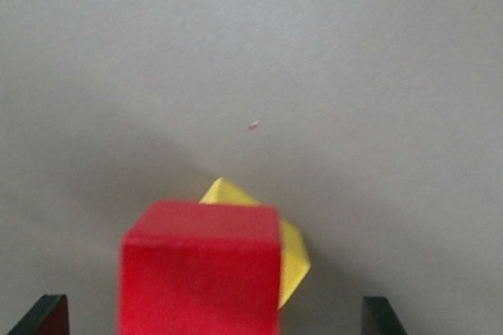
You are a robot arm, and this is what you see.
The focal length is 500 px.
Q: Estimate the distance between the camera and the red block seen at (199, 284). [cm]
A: ~14.5 centimetres
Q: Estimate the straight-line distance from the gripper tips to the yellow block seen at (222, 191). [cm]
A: ~7.3 centimetres
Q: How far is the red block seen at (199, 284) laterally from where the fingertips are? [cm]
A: left 0.4 centimetres
